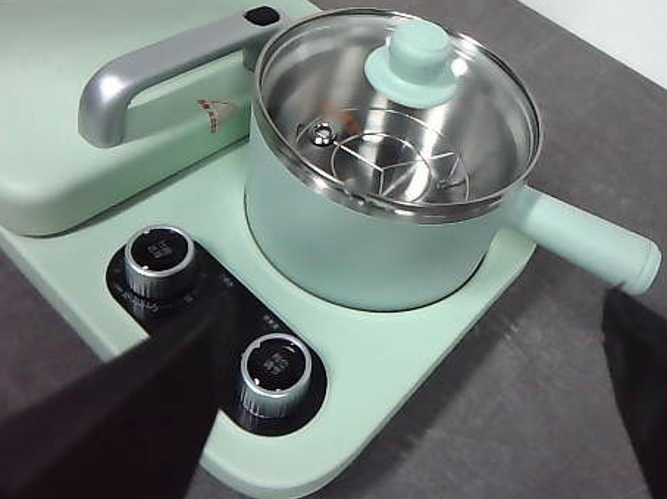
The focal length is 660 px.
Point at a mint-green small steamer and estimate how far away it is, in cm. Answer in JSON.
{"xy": [356, 207], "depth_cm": 30.8}
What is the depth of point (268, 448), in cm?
30.1
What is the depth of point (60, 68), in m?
0.386
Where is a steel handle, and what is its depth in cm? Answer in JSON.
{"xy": [124, 77], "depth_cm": 34.4}
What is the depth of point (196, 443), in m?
0.105
